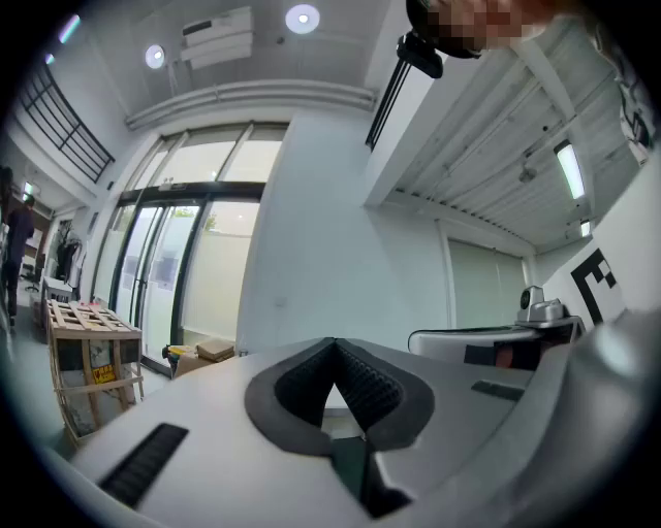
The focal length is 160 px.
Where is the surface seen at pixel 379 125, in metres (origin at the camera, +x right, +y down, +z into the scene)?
(0.673, -1.951, 1.748)

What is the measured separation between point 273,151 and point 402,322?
314.3cm

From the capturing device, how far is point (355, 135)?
2158 mm

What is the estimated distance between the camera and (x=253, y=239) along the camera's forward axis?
1.428 meters

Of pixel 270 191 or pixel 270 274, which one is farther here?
pixel 270 191

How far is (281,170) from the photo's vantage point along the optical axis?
5.663 ft

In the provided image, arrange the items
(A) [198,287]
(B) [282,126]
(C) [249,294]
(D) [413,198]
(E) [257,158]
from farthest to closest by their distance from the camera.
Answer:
(B) [282,126], (E) [257,158], (D) [413,198], (A) [198,287], (C) [249,294]

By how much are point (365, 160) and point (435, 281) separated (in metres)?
1.879

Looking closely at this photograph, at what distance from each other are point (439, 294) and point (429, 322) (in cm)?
36.3

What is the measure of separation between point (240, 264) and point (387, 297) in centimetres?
165.6

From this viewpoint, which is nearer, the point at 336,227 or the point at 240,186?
the point at 336,227

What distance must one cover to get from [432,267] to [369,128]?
8.712ft

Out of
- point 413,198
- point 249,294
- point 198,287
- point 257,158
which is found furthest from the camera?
point 257,158

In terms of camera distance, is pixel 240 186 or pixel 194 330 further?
pixel 240 186

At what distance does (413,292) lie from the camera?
1541 millimetres

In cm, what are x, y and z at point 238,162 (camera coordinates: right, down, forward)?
(-155.1, -164.7, 208.8)

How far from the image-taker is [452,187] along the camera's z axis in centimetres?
155.0

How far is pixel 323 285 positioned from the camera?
4.650 ft

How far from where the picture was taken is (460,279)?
188.7cm

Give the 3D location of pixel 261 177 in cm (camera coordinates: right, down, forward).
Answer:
(-104.2, -125.1, 203.7)

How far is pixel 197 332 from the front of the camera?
136.9 centimetres

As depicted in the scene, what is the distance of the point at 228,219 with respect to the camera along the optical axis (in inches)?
70.75

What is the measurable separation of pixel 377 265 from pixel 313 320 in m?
0.822
